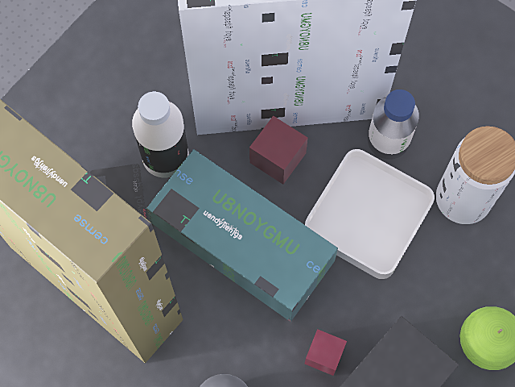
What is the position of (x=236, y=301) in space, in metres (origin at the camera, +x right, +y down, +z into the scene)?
(-0.021, 0.111, 1.026)

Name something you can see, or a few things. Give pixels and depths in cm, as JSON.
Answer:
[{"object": "box", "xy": [241, 235], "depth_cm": 99.7}, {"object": "tray", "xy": [370, 213], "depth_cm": 105.5}]

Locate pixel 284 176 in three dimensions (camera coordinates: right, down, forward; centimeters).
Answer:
(2.8, -1.7, 105.0)

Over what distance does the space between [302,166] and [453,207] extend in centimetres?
16.8

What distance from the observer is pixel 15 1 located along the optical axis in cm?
189.2

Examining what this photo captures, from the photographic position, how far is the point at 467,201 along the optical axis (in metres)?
0.98

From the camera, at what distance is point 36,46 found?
6.101ft

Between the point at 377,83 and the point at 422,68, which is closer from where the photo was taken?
the point at 377,83

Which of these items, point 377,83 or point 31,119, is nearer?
point 377,83

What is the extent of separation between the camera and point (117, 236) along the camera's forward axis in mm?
713

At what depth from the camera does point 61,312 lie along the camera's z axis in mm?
1022

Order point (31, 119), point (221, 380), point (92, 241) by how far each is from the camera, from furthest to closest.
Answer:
1. point (31, 119)
2. point (221, 380)
3. point (92, 241)

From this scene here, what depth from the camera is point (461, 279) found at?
1.03 m

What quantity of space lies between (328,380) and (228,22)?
375mm

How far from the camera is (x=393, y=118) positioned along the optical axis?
3.283 ft

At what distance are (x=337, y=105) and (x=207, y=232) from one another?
0.644 feet

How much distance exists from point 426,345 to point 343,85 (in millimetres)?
270

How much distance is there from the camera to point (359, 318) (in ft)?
3.34
